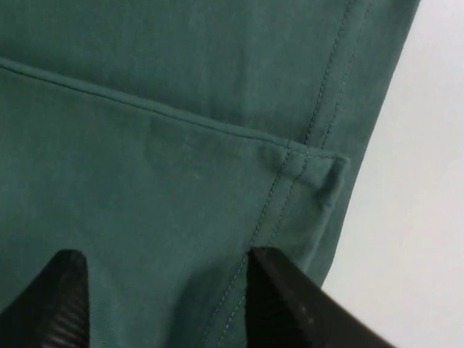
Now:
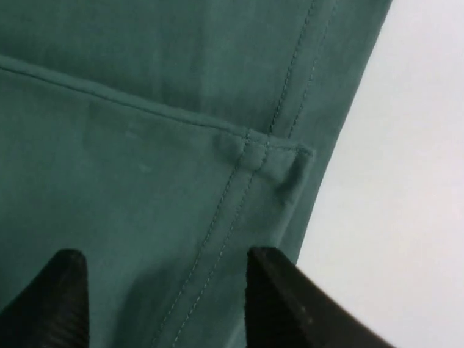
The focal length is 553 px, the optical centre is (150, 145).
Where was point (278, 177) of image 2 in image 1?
[316, 183]
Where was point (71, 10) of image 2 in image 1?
[132, 39]
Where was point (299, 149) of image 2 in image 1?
[335, 157]
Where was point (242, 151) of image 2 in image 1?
[284, 160]
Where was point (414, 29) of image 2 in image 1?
[436, 46]
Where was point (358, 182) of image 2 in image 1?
[392, 185]
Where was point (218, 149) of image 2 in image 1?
[262, 157]
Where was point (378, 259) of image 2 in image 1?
[415, 258]
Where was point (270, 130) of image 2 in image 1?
[306, 139]
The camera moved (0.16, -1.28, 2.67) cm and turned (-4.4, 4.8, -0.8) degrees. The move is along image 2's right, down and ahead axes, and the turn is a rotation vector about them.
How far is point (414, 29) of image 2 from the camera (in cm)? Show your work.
In image 1: (436, 46)
Lens distortion: small
Corrected for the turn = (436, 46) rotated by (4.4, -4.8, 0.8) degrees = (385, 10)
Parallax in x = 385 − 414 = -29 px
Pixels from centre = 385 − 150 = 235 px
Depth = (focal length × move right − pixels from centre × move ahead) ÷ parallax = (553 × 0.16 − 235 × 2.67) ÷ (-29) = (88.48 − 627.45) ÷ (-29) = -538.97 ÷ (-29) = 18.6 cm
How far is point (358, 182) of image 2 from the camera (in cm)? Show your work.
In image 1: (392, 185)
Lens distortion: small
Corrected for the turn = (392, 185) rotated by (4.4, -4.8, 0.8) degrees = (338, 145)
Parallax in y = 145 − 182 = -37 px
Pixels from centre = 145 − 145 = 0 px
Depth = (focal length × move down − pixels from centre × move ahead) ÷ parallax = (553 × (-1.28) − 0 × 2.67) ÷ (-37) = (-707.84 − 0) ÷ (-37) = -707.84 ÷ (-37) = 19.1 cm
